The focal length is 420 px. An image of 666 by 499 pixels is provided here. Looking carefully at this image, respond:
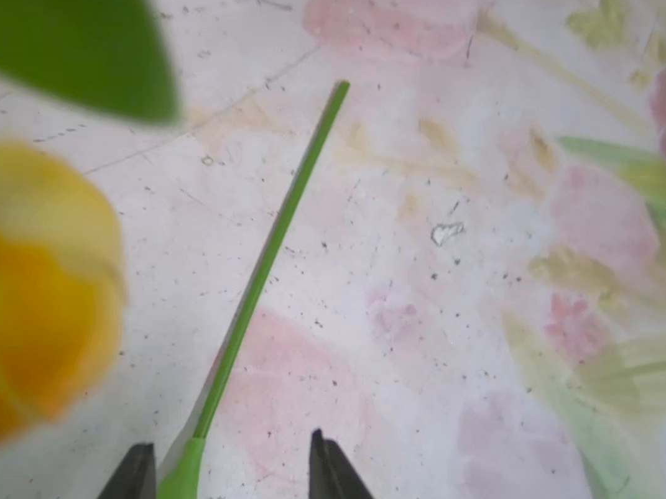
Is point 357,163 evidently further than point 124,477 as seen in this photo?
Yes

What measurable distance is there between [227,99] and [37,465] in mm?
157

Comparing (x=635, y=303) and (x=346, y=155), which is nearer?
(x=346, y=155)

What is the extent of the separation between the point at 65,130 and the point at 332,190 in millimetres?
120

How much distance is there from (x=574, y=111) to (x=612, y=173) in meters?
0.036

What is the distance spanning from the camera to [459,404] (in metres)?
0.197

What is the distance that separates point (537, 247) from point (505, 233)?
0.017 m

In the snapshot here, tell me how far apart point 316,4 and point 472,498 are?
0.729 feet

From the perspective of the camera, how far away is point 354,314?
18.8 cm

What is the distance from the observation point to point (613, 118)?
27.0 cm

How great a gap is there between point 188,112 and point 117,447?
13.2 centimetres

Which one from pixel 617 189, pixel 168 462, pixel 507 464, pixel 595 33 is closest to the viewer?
pixel 168 462

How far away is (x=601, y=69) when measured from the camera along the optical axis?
0.277 metres

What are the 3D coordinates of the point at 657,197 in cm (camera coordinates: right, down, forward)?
(16.4, -2.7, 26.7)

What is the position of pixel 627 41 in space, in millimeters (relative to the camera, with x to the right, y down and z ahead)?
(166, -115, 290)

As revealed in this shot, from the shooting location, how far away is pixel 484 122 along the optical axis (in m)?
0.238

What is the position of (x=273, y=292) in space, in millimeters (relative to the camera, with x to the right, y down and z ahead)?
(-27, 17, 176)

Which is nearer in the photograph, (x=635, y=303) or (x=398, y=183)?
(x=398, y=183)

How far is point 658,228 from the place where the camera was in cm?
26.2

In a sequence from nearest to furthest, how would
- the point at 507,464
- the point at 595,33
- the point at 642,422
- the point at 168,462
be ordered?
1. the point at 168,462
2. the point at 507,464
3. the point at 642,422
4. the point at 595,33

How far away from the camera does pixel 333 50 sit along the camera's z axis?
0.213 meters

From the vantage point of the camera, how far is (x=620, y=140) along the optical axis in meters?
0.268

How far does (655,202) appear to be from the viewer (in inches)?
10.46
